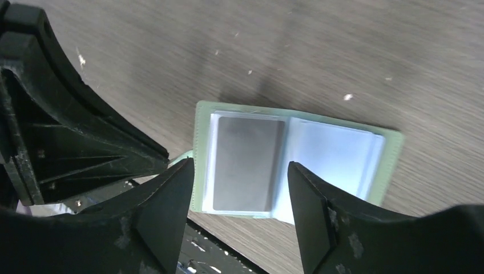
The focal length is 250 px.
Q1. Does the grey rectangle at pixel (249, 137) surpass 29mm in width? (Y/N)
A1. Y

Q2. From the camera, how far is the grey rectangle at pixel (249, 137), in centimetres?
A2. 19.7cm

